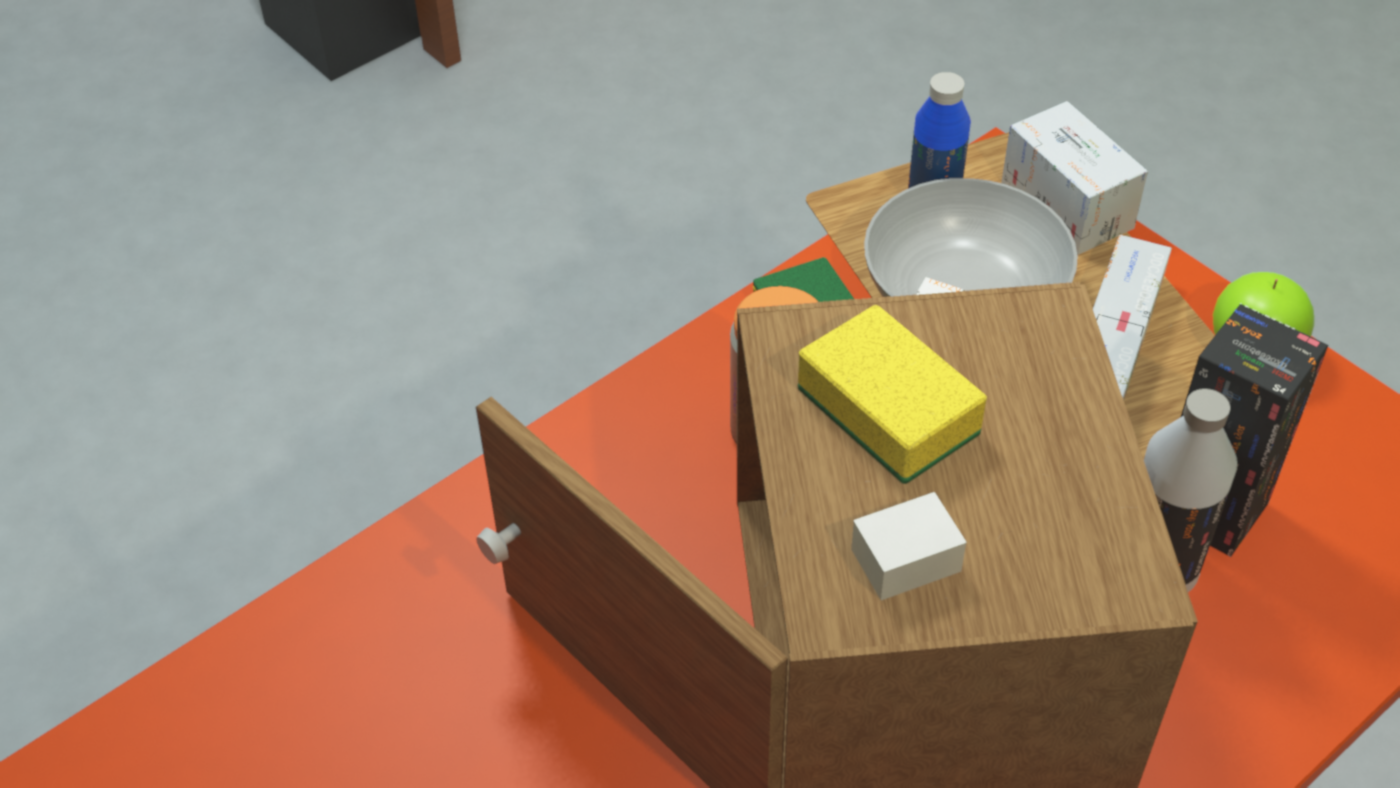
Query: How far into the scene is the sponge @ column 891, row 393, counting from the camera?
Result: 1.17m.
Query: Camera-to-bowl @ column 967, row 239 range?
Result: 1.63m.
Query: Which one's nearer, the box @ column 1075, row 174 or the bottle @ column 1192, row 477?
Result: The bottle.
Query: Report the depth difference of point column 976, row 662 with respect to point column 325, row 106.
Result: -2.14m.
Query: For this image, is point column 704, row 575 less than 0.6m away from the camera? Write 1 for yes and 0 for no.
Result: 0
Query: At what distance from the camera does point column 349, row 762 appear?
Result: 1.29m.
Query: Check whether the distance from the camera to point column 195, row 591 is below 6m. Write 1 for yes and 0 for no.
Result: 1
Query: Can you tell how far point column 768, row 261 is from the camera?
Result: 2.96m.
